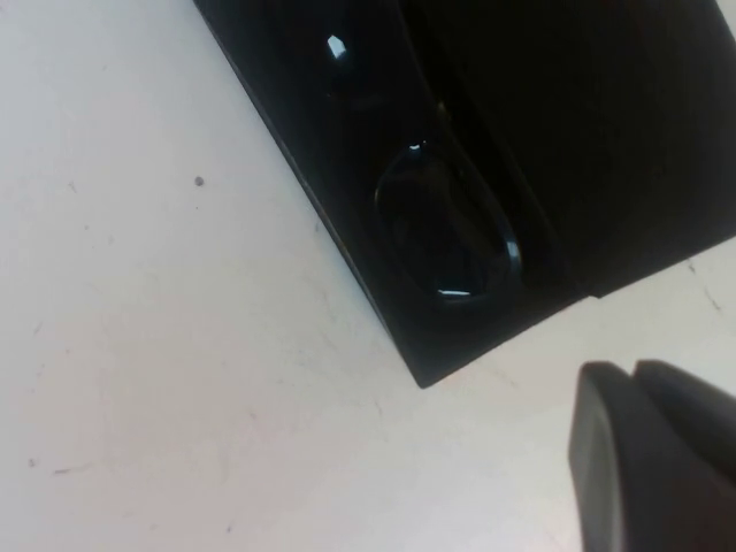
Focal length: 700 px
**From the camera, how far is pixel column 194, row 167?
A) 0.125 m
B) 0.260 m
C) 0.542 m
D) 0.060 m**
B) 0.260 m

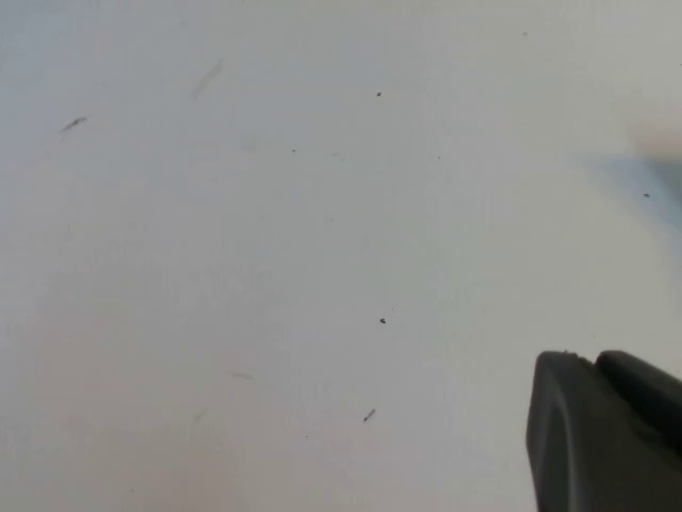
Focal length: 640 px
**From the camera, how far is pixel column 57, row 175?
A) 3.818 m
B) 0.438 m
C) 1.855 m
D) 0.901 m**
B) 0.438 m

